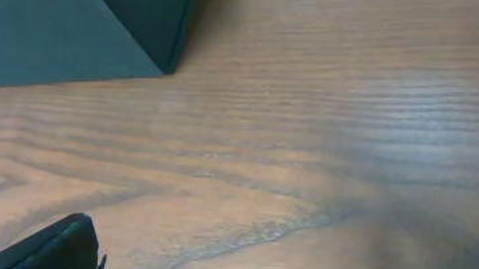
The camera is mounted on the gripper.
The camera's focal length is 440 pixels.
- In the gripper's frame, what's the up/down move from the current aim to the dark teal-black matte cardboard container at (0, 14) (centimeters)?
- Target offset 1.4 centimetres up.
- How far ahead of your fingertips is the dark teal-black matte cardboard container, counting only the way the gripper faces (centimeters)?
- About 14.5 centimetres, forward only.
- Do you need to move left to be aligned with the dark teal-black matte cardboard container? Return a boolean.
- true
